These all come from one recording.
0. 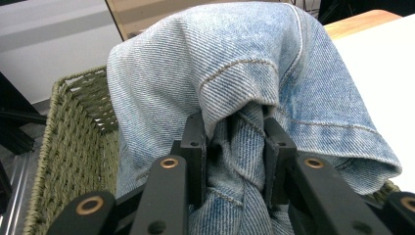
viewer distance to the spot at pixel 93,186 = 27 cm
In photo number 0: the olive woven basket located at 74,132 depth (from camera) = 27 cm
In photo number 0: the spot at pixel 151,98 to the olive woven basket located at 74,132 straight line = 22 cm
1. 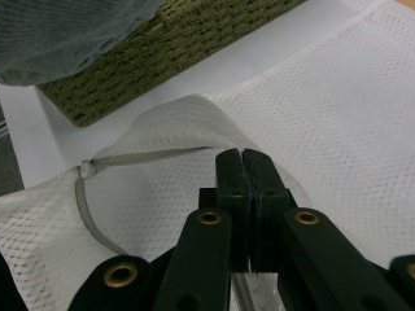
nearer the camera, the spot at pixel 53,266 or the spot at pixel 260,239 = the spot at pixel 260,239
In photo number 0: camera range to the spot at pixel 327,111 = 10 cm
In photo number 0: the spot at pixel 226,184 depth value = 8 cm
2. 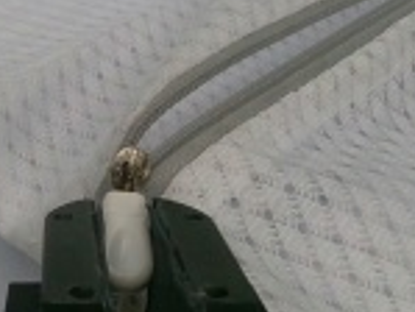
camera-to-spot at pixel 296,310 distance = 15 cm
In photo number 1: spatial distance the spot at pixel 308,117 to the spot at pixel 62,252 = 27 cm
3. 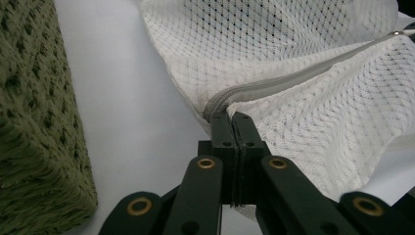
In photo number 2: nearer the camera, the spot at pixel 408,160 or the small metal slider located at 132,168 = the small metal slider located at 132,168
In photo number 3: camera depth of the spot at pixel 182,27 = 21 cm
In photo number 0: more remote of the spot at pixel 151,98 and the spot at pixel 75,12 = the spot at pixel 75,12
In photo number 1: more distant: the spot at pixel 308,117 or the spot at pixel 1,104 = the spot at pixel 1,104
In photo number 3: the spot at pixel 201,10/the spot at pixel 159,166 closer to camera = the spot at pixel 159,166
